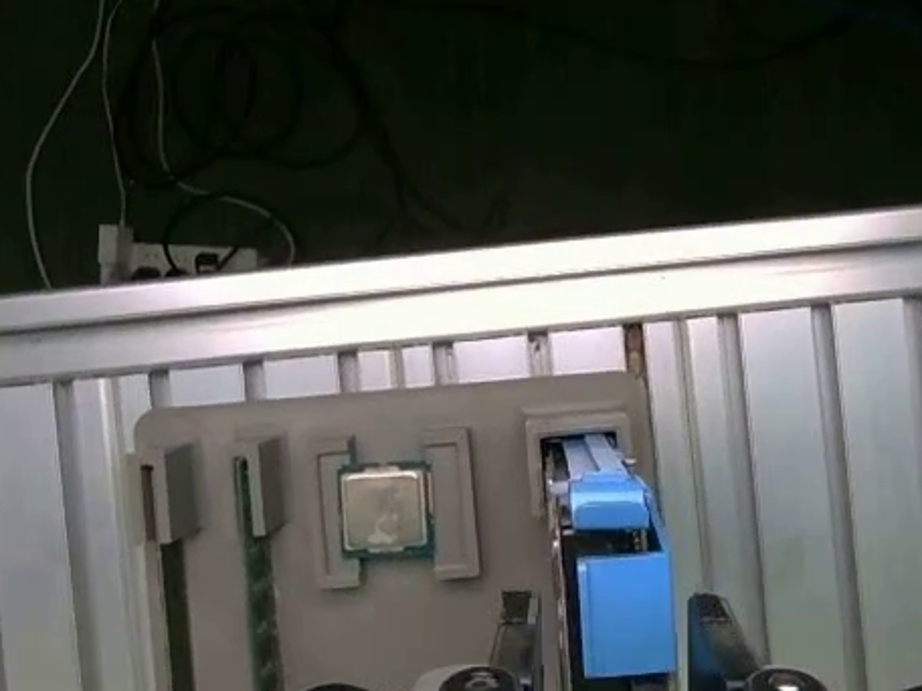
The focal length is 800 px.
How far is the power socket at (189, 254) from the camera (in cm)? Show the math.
Real span ≈ 21.8 cm
Edges: (98, 254), (257, 254)
Apparent span = 257 − 98 = 159 px
Distance from the camera = focal length × real span ÷ apparent span = 800 × 21.8 ÷ 159 = 109.7 cm
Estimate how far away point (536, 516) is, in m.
0.32
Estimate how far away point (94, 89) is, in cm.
116.9
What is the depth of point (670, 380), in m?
0.33
